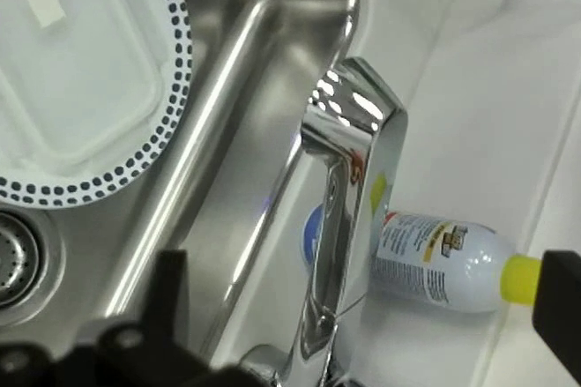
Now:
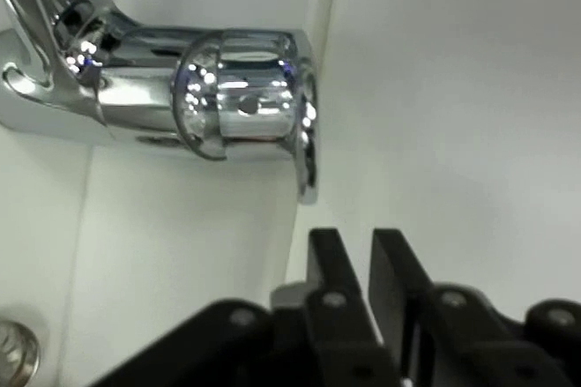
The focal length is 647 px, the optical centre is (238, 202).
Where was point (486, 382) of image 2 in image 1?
on the gripper
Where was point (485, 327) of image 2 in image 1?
on the gripper
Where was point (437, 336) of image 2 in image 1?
on the gripper
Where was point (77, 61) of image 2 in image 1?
out of view
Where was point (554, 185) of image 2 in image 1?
out of view
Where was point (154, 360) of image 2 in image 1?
on the gripper
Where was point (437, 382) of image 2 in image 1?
on the gripper
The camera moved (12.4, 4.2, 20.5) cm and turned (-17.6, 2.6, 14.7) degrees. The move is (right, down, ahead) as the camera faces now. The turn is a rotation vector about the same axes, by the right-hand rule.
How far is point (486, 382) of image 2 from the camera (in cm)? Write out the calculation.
In image 1: it moves with the camera, so can't triangulate
Estimated depth ≈ 9.6 cm
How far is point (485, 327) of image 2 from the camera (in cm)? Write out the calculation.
In image 1: it moves with the camera, so can't triangulate
Estimated depth ≈ 11.8 cm
